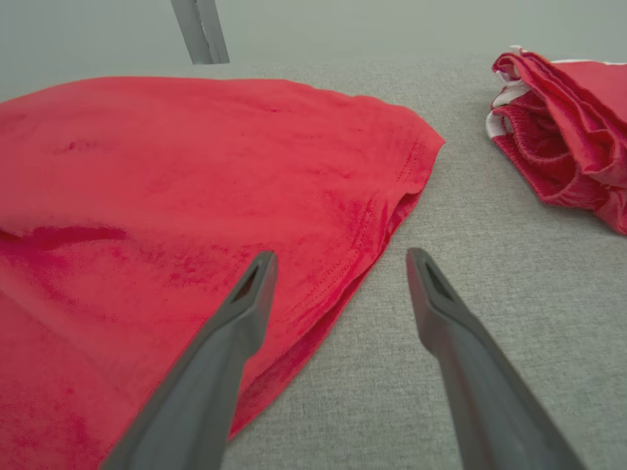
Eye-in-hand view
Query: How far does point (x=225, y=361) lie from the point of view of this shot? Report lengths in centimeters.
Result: 7.1 centimeters
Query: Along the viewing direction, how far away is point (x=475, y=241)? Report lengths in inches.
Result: 6.8 inches
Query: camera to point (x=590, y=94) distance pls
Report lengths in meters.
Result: 0.158 meters
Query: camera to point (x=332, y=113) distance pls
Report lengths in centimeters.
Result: 22.8 centimeters
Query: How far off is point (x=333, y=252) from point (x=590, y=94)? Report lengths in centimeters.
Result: 15.9 centimeters
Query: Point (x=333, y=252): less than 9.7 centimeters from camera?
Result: nope
